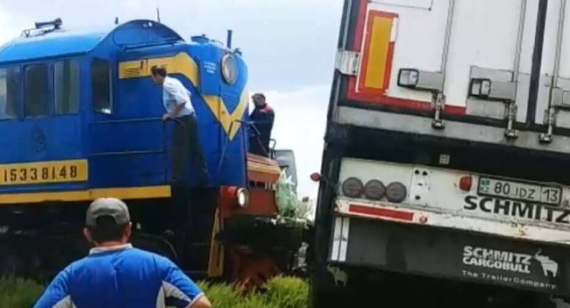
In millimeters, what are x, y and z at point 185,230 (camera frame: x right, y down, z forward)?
(-1086, 838, 11381)

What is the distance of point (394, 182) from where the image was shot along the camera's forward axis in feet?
20.6

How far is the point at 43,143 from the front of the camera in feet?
38.4

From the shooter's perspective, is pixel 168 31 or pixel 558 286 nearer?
pixel 558 286

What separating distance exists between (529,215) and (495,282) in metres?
0.46

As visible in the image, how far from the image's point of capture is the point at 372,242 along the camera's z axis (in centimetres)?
622

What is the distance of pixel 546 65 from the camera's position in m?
6.39

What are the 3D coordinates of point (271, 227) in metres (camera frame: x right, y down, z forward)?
(-0.15, 0.81, 11.42)

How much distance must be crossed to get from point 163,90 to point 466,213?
18.3 ft

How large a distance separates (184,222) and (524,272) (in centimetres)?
575

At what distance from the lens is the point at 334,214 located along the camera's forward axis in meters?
6.30

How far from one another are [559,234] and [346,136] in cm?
144

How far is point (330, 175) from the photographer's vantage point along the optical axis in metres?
6.54

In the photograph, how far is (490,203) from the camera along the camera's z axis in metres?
6.30

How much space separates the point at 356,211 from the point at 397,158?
0.83 metres

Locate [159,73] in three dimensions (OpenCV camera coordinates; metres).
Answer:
(-1.33, -0.85, 11.00)

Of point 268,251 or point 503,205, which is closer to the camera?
point 503,205

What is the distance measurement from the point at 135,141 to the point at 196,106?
2.60 feet

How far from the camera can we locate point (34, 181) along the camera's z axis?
11879 mm

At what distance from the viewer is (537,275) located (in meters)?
6.22
